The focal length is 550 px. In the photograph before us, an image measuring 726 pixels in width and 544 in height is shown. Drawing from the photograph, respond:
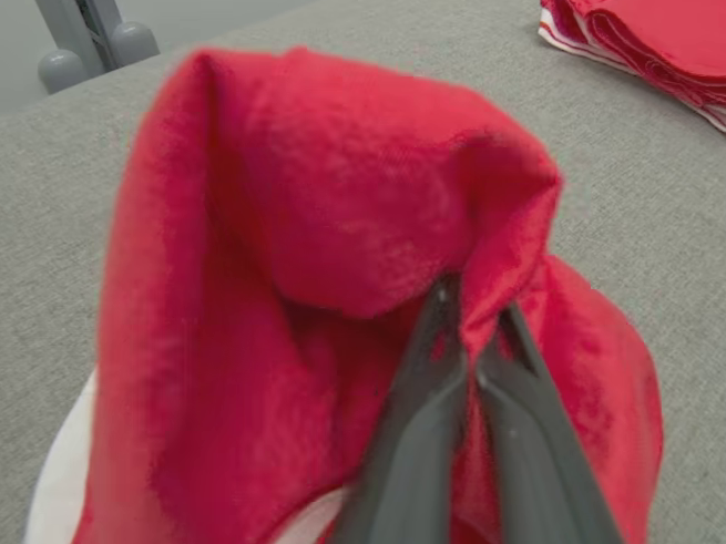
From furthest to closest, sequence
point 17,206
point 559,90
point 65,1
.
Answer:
point 65,1 → point 559,90 → point 17,206

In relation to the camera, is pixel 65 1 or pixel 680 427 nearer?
pixel 680 427

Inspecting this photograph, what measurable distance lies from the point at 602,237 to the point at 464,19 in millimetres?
205

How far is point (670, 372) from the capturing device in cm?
18.6

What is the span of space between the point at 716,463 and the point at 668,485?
2.0cm

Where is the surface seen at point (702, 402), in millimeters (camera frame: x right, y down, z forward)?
(119, 48, 180)

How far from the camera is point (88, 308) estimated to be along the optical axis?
0.695 feet

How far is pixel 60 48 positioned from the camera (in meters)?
0.55

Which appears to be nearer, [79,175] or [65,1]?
[79,175]

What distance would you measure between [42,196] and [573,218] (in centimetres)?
22.4

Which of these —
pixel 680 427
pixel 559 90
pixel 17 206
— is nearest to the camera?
pixel 680 427

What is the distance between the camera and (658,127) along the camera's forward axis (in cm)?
27.0

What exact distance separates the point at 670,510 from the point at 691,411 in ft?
0.12

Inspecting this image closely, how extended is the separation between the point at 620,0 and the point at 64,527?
0.34 m

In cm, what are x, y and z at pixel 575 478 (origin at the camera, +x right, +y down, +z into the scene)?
(2.5, 2.4, 6.3)

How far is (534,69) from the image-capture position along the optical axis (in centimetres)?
30.5

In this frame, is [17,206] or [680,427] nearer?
[680,427]

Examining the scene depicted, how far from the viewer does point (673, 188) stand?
0.788 ft

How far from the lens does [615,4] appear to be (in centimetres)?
28.0

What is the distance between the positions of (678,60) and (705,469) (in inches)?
8.35

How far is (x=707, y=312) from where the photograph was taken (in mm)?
199

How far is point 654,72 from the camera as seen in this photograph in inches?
10.90

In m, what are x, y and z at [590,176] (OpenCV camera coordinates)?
(0.108, -0.045, 0.246)
